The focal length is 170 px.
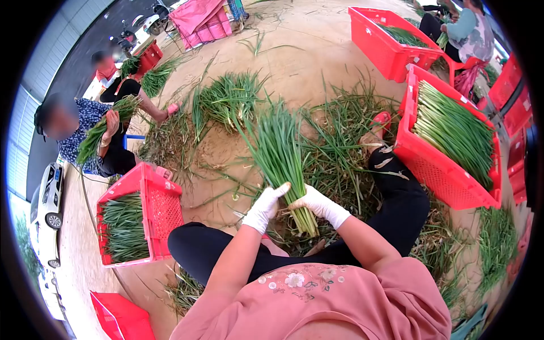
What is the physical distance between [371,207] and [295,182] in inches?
14.61

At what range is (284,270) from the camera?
27.5 cm

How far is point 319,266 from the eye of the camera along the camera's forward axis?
0.276 m

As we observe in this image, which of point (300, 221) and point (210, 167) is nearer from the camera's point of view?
point (300, 221)

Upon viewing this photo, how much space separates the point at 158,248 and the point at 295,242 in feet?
1.732

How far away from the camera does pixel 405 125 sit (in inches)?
15.91

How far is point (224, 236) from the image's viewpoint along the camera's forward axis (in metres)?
0.497

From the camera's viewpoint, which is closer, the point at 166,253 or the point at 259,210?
the point at 259,210

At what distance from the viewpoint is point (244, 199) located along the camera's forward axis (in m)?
0.766

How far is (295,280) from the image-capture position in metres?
0.253

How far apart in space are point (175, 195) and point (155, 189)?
0.501 feet

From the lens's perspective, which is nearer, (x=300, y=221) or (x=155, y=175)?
(x=300, y=221)

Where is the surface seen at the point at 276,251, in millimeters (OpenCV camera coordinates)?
(14, 305, 597)

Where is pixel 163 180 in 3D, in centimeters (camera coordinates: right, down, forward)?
(-52.1, 5.7, 71.2)

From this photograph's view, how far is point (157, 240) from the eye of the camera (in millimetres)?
516

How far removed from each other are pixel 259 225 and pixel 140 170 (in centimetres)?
58.4

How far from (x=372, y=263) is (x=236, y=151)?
75.8 cm

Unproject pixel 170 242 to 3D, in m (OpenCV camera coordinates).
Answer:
(-0.296, 0.214, 0.410)

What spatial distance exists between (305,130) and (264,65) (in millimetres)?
606

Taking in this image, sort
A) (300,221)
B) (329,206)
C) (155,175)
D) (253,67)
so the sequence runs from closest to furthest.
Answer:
1. (329,206)
2. (300,221)
3. (155,175)
4. (253,67)

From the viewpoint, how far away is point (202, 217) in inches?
31.02

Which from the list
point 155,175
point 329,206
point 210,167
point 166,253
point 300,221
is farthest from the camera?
point 210,167

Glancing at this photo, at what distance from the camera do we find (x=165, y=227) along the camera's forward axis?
2.105 ft
